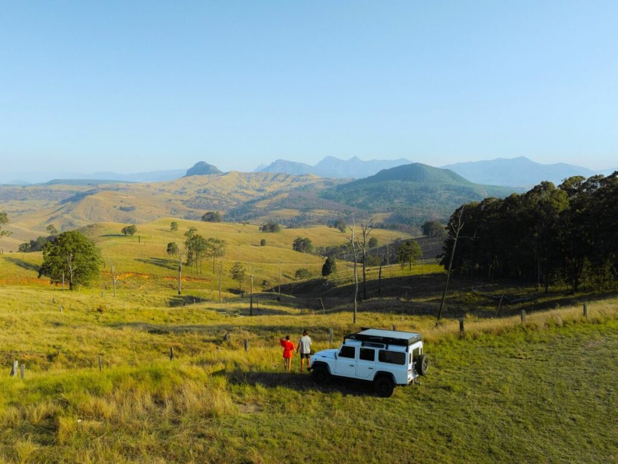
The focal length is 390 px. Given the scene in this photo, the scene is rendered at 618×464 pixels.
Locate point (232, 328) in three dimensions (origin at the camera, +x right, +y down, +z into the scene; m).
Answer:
(-7.68, 9.60, 39.34)

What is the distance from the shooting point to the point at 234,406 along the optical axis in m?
14.3

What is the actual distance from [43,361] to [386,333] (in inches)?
955

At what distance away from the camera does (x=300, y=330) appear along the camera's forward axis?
122ft

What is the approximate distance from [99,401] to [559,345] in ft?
73.3

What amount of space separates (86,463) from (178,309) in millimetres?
44601

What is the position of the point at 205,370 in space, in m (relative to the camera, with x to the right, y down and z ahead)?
(-4.79, 6.38, 18.25)

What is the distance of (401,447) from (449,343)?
12723mm

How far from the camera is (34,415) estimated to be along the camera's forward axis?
43.4 ft

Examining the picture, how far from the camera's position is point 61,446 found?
37.7 ft

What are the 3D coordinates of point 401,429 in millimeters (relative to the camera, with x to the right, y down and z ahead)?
(2972, 6362, 12734)

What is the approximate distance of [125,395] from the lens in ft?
49.1

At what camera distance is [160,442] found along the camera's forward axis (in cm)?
1173

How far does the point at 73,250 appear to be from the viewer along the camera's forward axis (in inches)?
2913

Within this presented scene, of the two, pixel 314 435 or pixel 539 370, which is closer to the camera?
pixel 314 435

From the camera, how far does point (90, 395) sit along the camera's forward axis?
14875 millimetres

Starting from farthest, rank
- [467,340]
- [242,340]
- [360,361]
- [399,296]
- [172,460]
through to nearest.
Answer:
[399,296] → [242,340] → [467,340] → [360,361] → [172,460]

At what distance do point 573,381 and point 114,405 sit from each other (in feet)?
59.2

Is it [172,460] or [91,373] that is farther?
[91,373]

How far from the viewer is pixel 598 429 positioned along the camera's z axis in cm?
1254

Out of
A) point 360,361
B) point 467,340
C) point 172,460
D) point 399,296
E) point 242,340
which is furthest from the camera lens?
point 399,296

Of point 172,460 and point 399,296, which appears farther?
point 399,296

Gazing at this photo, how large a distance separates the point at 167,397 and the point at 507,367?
15112 millimetres
